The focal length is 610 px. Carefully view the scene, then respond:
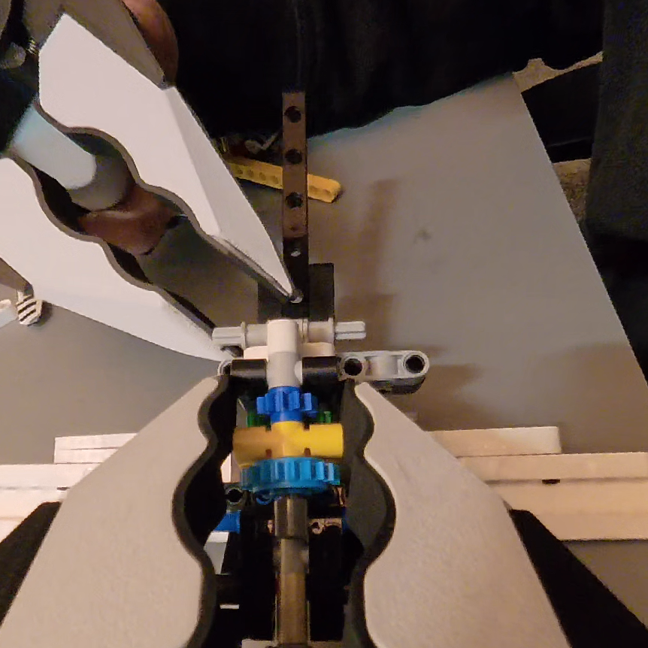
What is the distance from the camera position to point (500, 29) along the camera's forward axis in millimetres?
356

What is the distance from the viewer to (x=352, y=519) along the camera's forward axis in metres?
0.106

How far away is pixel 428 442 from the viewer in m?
0.108

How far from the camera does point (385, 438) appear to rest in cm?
10.9

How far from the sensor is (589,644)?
0.069 metres

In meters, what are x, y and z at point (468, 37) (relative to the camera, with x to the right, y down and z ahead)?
(0.073, -0.141, 0.352)

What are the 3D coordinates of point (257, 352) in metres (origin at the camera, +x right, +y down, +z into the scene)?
(-0.017, 0.009, 0.154)

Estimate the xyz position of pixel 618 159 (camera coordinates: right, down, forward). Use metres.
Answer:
(0.107, -0.056, 0.246)

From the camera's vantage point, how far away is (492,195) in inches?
11.80

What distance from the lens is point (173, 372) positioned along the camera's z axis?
0.826 ft

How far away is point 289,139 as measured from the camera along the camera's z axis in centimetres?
18.1

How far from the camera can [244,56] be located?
1.049 ft
